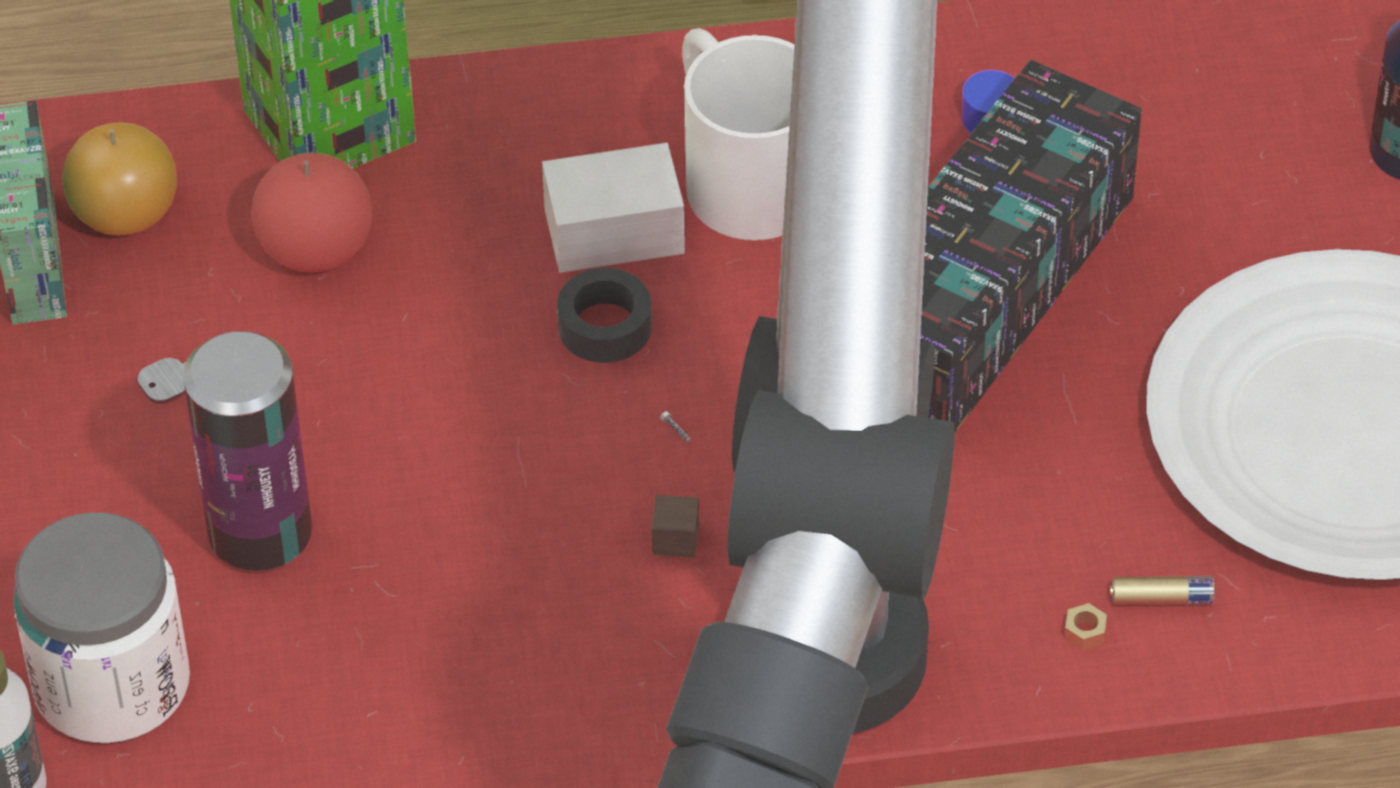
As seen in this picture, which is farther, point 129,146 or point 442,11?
point 442,11

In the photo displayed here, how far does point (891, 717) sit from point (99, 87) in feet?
4.740

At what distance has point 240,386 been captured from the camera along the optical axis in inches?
84.44

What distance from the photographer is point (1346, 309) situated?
7.649 ft

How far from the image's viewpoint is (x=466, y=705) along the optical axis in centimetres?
218.8

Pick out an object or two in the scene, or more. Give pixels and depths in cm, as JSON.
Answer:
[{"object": "nut", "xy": [1087, 617], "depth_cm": 221.2}, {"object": "box", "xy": [1018, 223], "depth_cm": 228.7}]

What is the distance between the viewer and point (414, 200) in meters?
2.399

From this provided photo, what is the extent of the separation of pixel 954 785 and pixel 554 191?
81.1 cm

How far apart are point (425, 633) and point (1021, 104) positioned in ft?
1.406

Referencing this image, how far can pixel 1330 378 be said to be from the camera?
2.309 meters

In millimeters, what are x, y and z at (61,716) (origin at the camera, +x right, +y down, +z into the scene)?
(-311, 157, 2161)

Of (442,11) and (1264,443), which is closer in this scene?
(1264,443)

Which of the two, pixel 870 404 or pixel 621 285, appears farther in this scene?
pixel 621 285

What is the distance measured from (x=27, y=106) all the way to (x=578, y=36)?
1168mm

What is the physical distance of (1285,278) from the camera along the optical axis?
7.661ft

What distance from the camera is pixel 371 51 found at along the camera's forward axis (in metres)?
2.355

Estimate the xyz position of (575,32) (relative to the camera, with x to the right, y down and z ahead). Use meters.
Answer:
(-0.098, -0.283, 3.478)

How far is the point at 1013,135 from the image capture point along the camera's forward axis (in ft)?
7.632
